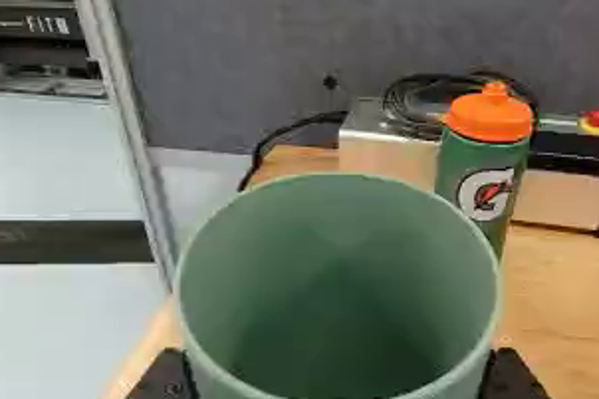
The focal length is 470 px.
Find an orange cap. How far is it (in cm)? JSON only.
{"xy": [492, 114], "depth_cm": 37.5}
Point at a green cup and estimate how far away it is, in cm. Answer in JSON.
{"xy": [338, 292], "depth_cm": 16.2}
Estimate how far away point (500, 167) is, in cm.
38.4
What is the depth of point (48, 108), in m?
2.710
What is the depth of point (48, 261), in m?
1.623
